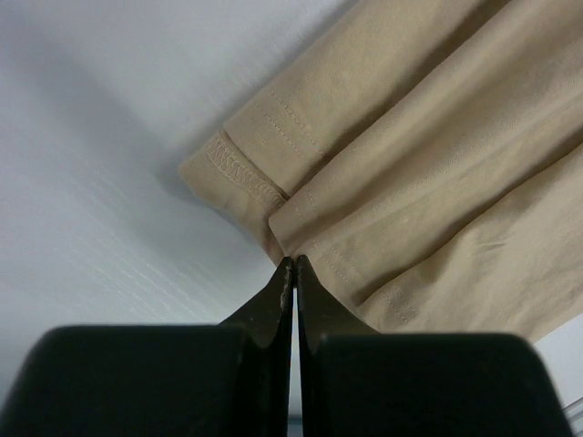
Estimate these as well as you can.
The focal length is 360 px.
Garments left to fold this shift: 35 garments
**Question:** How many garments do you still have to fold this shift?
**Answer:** 35 garments

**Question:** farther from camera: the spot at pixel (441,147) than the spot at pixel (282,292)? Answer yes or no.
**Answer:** Yes

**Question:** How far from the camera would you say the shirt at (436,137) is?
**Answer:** 15.9 centimetres

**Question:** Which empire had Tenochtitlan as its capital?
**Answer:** The Aztec Empire

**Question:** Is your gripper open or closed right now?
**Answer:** Closed, fingertips together

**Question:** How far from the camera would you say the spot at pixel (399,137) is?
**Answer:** 15.6 centimetres

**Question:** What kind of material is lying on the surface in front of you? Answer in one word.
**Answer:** Fabric

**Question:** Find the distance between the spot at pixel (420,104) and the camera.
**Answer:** 15.0 centimetres

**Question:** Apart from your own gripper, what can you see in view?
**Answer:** Tan fabric and a white surface

